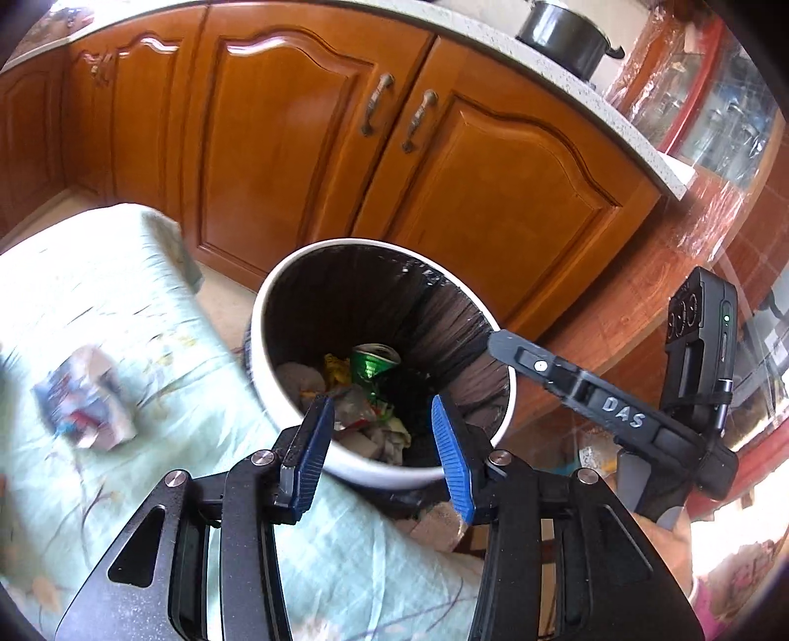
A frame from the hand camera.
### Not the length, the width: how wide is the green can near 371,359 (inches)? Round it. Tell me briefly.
The span of the green can near 371,359 from edge to edge is 2in.

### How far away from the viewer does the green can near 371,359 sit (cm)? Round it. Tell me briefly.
Relative to the camera, the green can near 371,359 sits at a depth of 30cm.

